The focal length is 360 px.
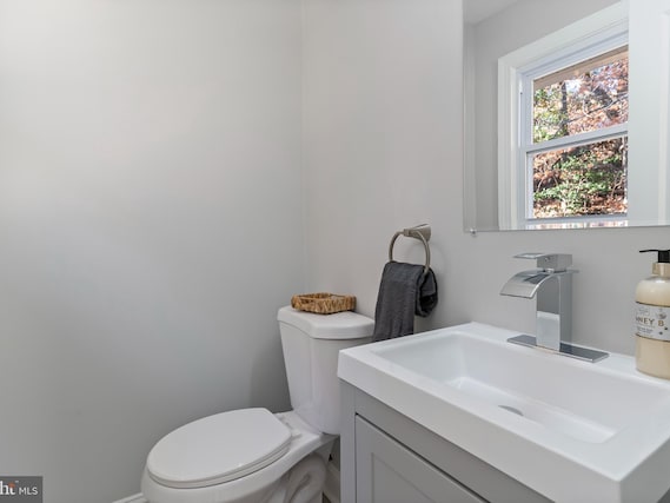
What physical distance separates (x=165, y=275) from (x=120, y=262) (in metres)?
0.16

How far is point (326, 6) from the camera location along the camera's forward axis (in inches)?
61.4

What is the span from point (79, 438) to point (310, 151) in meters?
1.46

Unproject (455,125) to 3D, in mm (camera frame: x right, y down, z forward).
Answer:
(331, -347, 987)

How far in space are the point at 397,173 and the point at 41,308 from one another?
1.30 metres

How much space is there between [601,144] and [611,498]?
65 cm

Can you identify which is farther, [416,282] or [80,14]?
[80,14]

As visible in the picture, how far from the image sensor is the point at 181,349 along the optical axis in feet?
4.86

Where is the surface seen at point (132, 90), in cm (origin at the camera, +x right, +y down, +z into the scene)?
(-78, -62, 138)

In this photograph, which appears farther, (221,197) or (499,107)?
(221,197)

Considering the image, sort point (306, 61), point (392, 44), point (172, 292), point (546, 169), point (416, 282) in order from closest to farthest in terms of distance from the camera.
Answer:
point (546, 169) → point (416, 282) → point (392, 44) → point (172, 292) → point (306, 61)

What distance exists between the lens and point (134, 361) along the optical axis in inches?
55.0

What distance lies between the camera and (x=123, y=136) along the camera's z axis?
137 cm

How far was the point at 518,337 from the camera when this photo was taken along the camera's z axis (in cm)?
81

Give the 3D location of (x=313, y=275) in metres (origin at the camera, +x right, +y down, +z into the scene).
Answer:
(-0.10, 0.11, 1.71)

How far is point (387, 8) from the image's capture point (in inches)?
48.2

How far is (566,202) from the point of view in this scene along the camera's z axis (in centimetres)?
79

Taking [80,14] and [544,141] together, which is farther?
[80,14]

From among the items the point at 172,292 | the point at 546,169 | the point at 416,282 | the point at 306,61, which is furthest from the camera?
the point at 306,61

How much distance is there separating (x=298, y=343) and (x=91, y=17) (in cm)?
140

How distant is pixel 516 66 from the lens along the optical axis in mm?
898

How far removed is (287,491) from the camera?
3.94 feet

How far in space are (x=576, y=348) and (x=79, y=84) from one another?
1721mm
